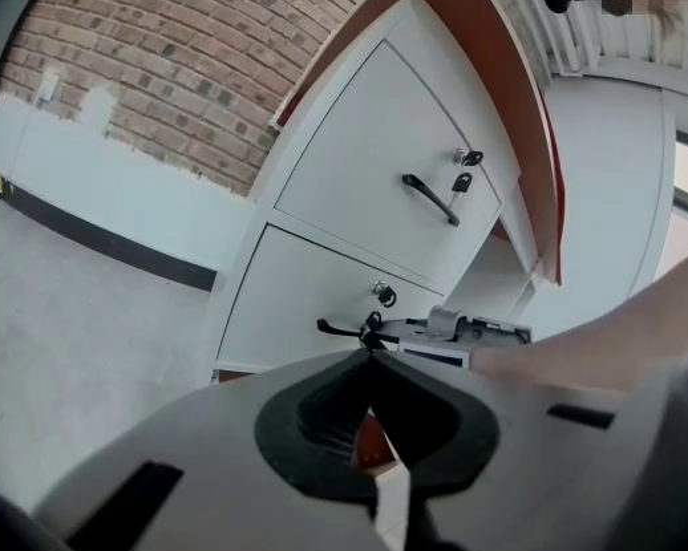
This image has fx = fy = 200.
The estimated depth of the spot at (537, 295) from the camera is 88.6 centimeters.
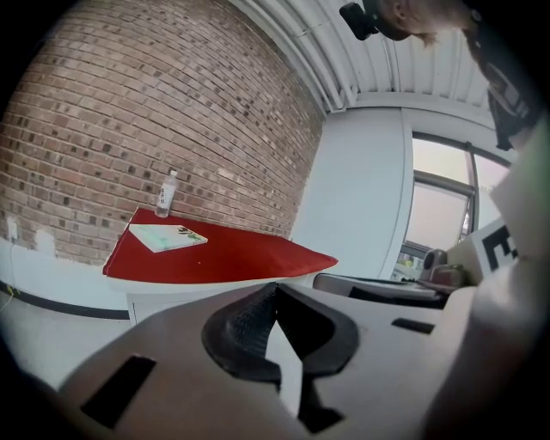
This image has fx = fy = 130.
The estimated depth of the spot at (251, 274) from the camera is 33.2 centimeters.
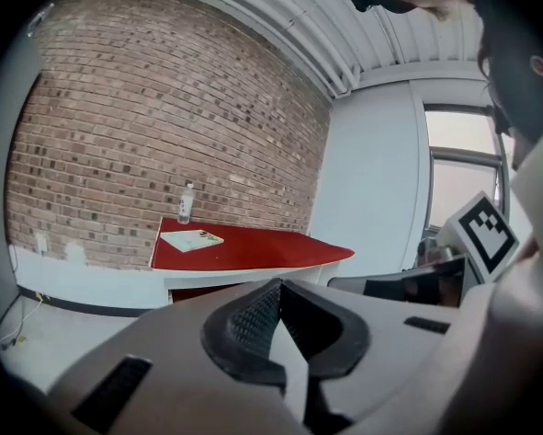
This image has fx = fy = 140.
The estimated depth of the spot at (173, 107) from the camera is 60.8 centimeters.
